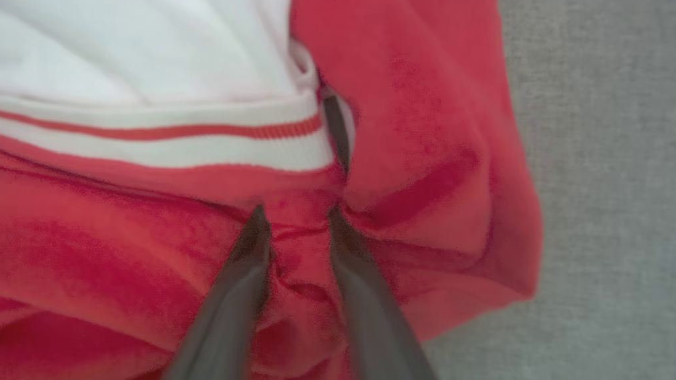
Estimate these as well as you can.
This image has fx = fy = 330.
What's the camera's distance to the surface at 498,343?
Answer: About 10.6 centimeters
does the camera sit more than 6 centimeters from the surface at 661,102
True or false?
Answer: True
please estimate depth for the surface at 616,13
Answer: About 10.0 centimeters
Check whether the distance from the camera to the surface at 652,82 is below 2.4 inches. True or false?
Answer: False
